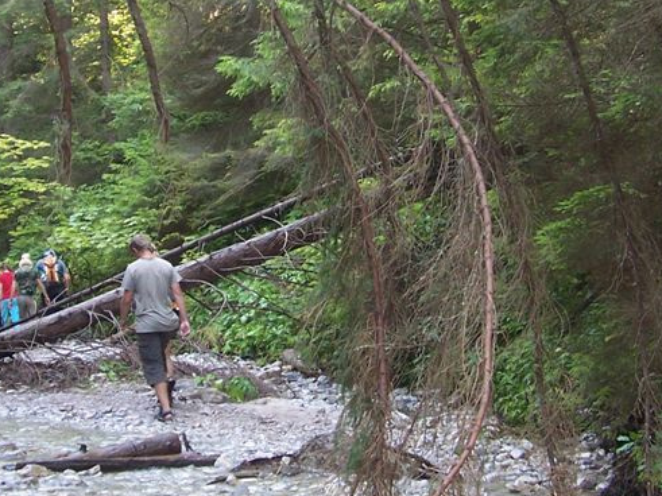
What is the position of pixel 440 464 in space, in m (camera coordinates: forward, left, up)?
(4.73, -0.48, -0.95)

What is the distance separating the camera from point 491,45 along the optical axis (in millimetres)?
8839

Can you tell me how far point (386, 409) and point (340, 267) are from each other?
0.75 m

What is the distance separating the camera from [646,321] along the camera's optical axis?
6.16m

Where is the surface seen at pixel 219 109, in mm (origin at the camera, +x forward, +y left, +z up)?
(17176, 1862, 2301)

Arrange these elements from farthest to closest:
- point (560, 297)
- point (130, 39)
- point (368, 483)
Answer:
1. point (130, 39)
2. point (560, 297)
3. point (368, 483)

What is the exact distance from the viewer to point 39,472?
862 centimetres

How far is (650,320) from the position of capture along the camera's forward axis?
6.19 meters

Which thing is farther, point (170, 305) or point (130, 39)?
point (130, 39)

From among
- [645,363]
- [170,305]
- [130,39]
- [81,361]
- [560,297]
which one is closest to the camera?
[645,363]

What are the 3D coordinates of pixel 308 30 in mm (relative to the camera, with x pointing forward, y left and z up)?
(5460, 122, 1156)

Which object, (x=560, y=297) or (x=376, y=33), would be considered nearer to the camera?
(x=376, y=33)

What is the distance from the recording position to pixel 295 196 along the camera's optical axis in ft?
17.0

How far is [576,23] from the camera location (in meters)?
6.36

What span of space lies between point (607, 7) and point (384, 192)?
2.23 m

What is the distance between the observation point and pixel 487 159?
510 centimetres

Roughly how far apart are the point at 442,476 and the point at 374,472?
0.60 m

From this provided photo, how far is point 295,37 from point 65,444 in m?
5.86

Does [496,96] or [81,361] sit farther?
[81,361]

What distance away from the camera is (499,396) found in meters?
9.44

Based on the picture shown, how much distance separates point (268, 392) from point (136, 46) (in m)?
9.12

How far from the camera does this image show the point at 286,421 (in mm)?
10856

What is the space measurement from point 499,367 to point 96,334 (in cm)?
883
